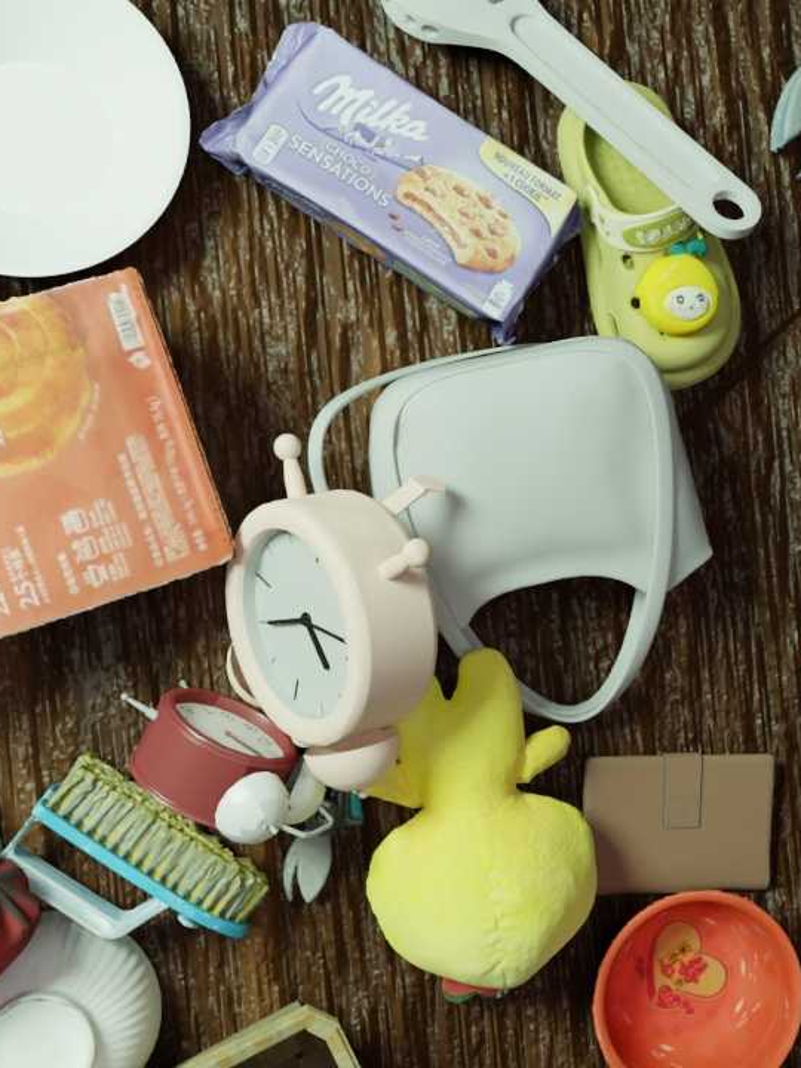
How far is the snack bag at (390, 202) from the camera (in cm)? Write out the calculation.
Opposite edges: (258, 86), (547, 269)
Actual size ≈ 19.7 cm
Size in the image = sqrt((547 - 258)^2 + (269 - 86)^2) = 342 px
Focal length ≈ 1360 px
Depth = focal length * actual size / size in the image = 1360 * 19.7 / 342 = 78.3 cm
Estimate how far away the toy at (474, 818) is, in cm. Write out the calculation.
Opposite edges: (481, 648), (483, 995)
Actual size ≈ 19.8 cm
Size in the image = sqrt((483 - 481)^2 + (995 - 648)^2) = 347 px
Depth = focal length * actual size / size in the image = 1360 * 19.8 / 347 = 77.6 cm
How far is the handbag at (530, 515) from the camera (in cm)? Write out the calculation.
Opposite edges: (344, 390), (614, 701)
Actual size ≈ 24.1 cm
Size in the image = sqrt((614 - 344)^2 + (701 - 390)^2) = 412 px
Depth = focal length * actual size / size in the image = 1360 * 24.1 / 412 = 79.6 cm
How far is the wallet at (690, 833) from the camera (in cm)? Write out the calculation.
Opposite edges: (581, 805), (774, 804)
Actual size ≈ 11.9 cm
Size in the image = sqrt((774 - 581)^2 + (805 - 804)^2) = 193 px
Depth = focal length * actual size / size in the image = 1360 * 11.9 / 193 = 83.9 cm
